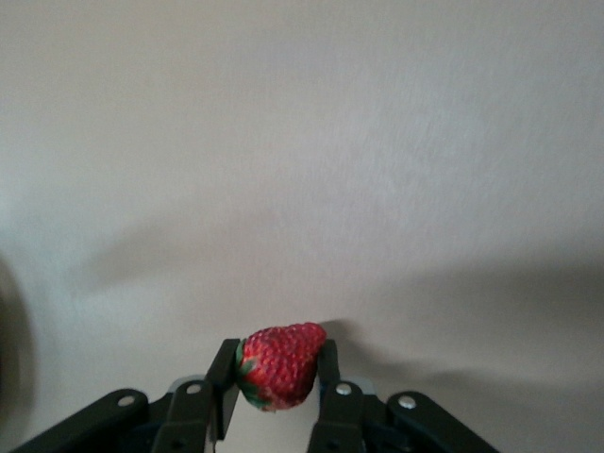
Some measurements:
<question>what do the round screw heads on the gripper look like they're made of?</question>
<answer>they look like they're made of silvery metal.</answer>
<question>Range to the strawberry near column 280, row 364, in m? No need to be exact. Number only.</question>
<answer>0.13</answer>
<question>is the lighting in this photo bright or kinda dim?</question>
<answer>kinda dim, with soft shadows</answer>
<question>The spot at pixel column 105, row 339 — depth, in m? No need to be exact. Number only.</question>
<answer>0.25</answer>
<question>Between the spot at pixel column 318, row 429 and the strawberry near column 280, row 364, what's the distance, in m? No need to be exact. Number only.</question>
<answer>0.04</answer>
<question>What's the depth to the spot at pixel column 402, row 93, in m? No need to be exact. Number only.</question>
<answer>0.15</answer>
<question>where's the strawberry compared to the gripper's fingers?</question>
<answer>it's between the tips of the two black fingers.</answer>
